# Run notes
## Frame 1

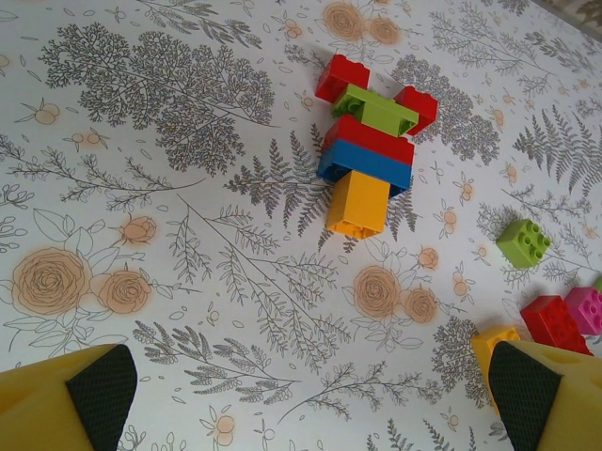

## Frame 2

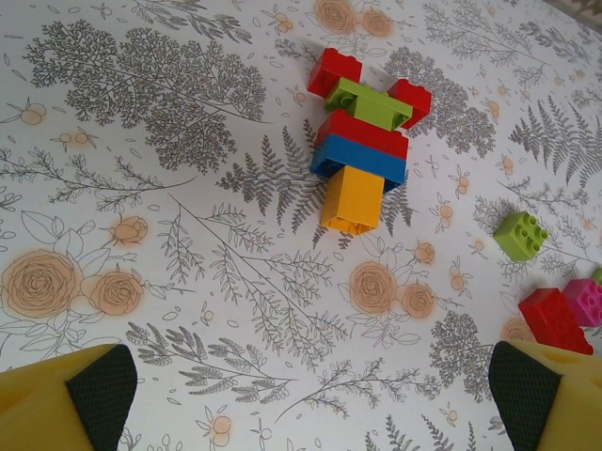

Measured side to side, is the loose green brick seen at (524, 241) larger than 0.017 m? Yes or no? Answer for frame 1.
Yes.
